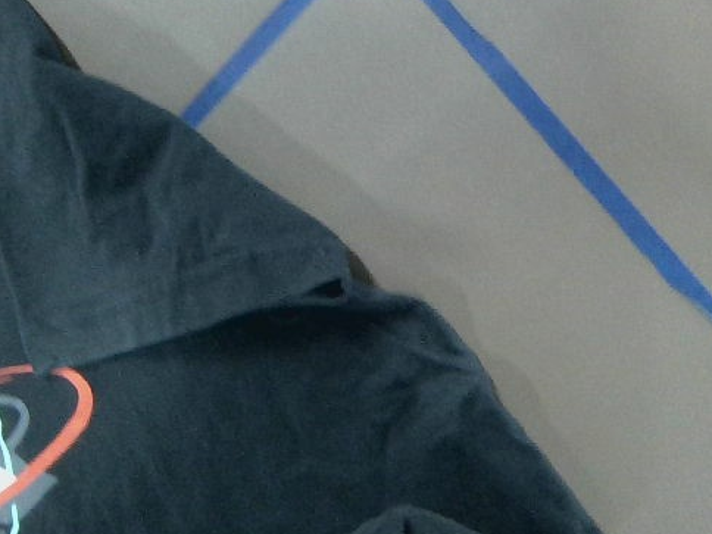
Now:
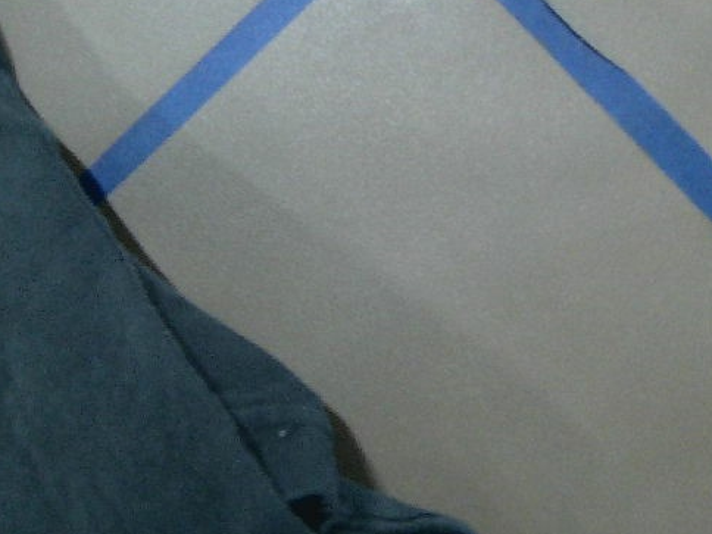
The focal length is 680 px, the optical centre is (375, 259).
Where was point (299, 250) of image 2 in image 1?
[313, 153]
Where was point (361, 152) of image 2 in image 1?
[346, 94]
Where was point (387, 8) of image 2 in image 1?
[358, 5]
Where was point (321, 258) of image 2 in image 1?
[326, 157]
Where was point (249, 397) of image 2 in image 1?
[290, 236]
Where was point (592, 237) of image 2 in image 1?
[475, 143]
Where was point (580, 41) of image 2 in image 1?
[470, 27]
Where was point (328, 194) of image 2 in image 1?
[328, 120]
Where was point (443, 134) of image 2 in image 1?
[393, 83]
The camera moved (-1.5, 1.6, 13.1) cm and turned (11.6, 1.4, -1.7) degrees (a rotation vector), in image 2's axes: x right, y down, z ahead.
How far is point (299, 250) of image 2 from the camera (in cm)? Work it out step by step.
Same point in image 1: (313, 153)
Lens distortion: small
Without the rotation = (313, 153) rotated by (-11.6, -1.4, 1.7) degrees = (298, 289)
Parallax in y = 289 − 250 = 39 px
Pixels from centre = 289 − 259 = 30 px
Depth = (focal length × move down − pixels from centre × move ahead) / parallax = (680 × 1.6 − 30 × 13.1) / 39 = (1088 − 393) / 39 = 695 / 39 = 17.8 cm
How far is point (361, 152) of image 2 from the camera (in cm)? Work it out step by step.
Same point in image 1: (346, 94)
Lens distortion: small
Without the rotation = (346, 94) rotated by (-11.6, -1.4, 1.7) degrees = (333, 234)
Parallax in y = 234 − 152 = 82 px
Pixels from centre = 234 − 259 = -25 px
Depth = (focal length × move down − pixels from centre × move ahead) / parallax = (680 × 1.6 − (-25) × 13.1) / 82 = (1088 − (-327.5)) / 82 = 1415.5 / 82 = 17.3 cm
